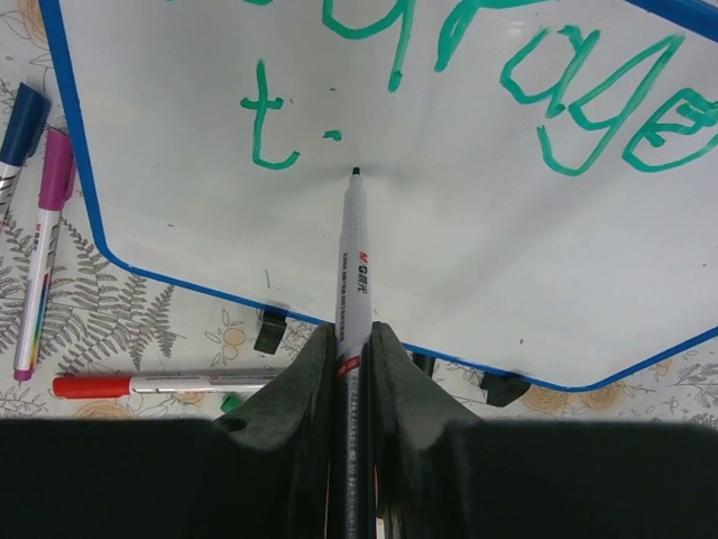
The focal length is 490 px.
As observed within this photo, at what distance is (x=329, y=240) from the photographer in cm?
22.2

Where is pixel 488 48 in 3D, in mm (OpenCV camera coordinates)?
(37, -62, 138)

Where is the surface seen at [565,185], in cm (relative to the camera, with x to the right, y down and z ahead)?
(7.4, -3.0, 17.4)

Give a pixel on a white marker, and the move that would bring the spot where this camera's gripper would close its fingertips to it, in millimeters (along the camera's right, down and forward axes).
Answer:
(355, 257), offset (1, -24, -4)

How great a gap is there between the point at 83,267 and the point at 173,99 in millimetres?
152

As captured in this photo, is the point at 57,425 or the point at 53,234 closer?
the point at 57,425

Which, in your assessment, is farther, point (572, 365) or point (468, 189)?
point (572, 365)

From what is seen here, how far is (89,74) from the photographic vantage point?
0.166 meters

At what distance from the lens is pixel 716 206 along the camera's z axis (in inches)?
6.68

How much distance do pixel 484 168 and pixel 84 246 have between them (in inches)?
8.85

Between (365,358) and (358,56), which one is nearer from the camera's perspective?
(365,358)

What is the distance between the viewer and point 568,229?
0.191 meters

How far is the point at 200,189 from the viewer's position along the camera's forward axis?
206 millimetres

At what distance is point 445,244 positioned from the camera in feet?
0.693

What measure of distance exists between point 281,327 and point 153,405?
0.329 feet

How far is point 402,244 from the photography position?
0.216 metres

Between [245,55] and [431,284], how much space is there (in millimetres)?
134

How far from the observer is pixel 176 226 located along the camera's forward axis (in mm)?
230
